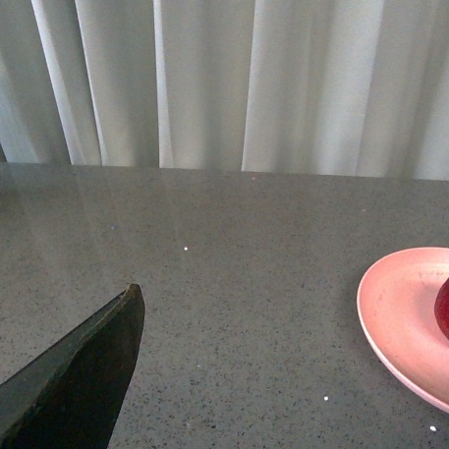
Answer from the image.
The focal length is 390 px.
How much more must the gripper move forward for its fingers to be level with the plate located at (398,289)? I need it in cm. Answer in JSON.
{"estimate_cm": 27.5}
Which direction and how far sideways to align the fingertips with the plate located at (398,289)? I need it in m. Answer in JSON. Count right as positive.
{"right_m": 0.150}
